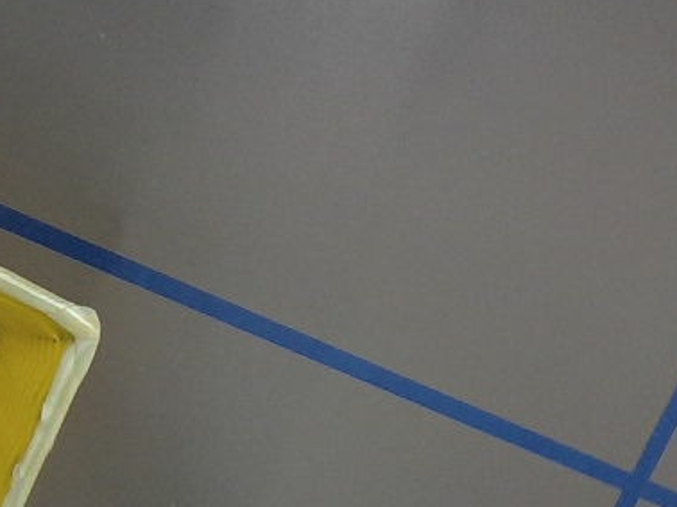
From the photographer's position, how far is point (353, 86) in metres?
0.391

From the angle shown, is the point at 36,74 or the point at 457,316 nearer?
the point at 36,74

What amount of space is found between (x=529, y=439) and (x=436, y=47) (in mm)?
198

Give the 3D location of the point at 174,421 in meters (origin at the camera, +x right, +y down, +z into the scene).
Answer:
(-0.080, 0.083, 0.397)

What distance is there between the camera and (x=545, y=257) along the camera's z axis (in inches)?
16.11

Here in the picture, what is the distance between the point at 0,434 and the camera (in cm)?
34.1

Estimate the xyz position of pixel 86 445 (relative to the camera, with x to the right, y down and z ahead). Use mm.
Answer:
(-123, 94, 393)

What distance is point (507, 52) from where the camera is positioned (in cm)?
39.7

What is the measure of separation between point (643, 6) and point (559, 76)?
50 millimetres

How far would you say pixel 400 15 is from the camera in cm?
39.0

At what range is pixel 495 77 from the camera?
0.398 metres

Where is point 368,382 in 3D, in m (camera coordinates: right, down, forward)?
(0.014, 0.064, 0.408)

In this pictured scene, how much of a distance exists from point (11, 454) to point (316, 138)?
0.194m

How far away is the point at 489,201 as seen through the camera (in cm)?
40.3

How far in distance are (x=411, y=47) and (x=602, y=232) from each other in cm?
12.8

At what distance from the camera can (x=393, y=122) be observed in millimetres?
394

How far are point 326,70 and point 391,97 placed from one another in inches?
1.29

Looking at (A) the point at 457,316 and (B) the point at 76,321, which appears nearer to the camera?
(B) the point at 76,321

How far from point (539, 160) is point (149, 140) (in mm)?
185

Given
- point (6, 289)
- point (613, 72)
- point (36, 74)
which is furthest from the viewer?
point (613, 72)

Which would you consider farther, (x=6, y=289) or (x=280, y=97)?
(x=280, y=97)

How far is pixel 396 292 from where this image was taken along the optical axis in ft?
1.321

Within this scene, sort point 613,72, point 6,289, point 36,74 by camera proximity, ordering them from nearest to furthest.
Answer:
point 6,289 < point 36,74 < point 613,72
